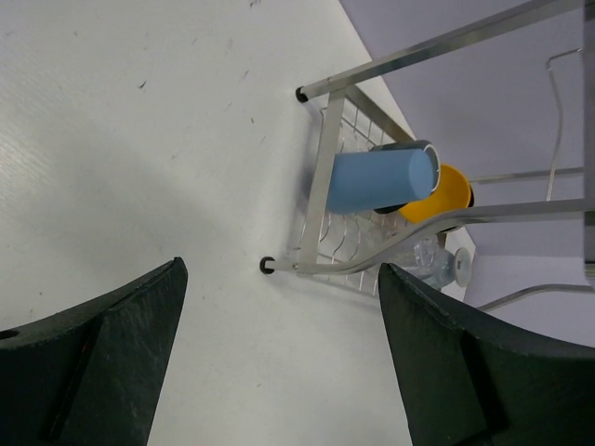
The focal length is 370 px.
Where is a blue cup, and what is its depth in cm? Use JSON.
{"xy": [381, 182], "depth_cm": 43.3}
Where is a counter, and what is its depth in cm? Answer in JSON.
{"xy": [140, 139], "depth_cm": 37.6}
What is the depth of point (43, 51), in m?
0.32
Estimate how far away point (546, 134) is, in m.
0.66
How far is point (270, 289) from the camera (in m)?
0.49
